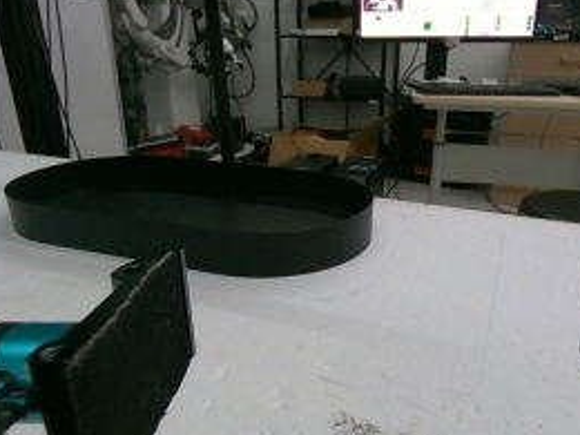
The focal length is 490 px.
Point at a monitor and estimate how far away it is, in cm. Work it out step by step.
Location: (447, 12)
Endpoints: (358, 14), (534, 14)
Apparent size = 534 - 358 = 176 px
Physical size ≈ 58.8 cm
Depth = focal length * physical size / apparent size = 490 * 58.8 / 176 = 163.7 cm
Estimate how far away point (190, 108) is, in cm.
311.6
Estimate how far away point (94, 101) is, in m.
2.23
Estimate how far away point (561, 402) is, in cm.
19.8
